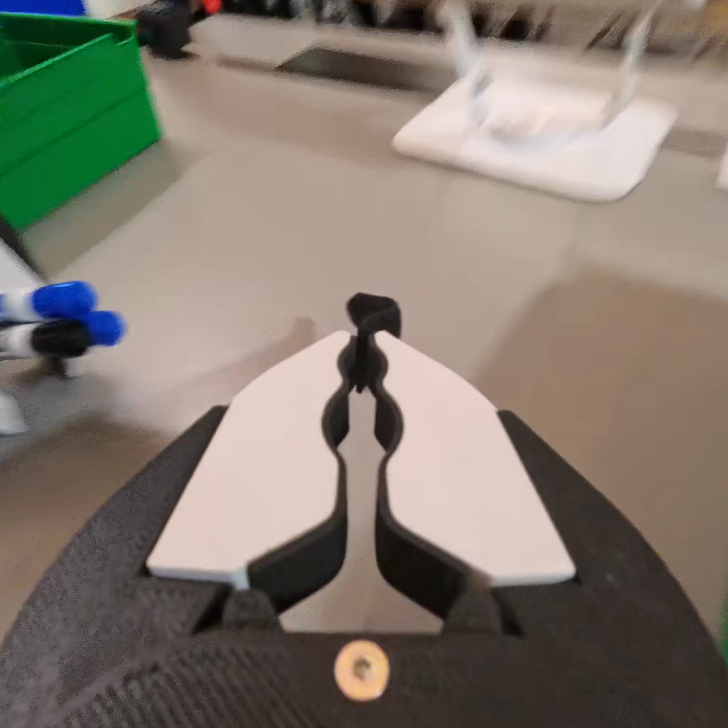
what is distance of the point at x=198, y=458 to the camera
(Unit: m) Around 0.083m
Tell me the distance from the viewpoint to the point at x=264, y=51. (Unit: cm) Around 64.9cm
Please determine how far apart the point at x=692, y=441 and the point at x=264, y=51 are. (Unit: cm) Around 72.0cm
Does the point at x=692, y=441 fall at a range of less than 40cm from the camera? Yes
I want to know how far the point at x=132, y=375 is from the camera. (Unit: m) Around 0.283m
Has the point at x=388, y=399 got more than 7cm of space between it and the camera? Yes
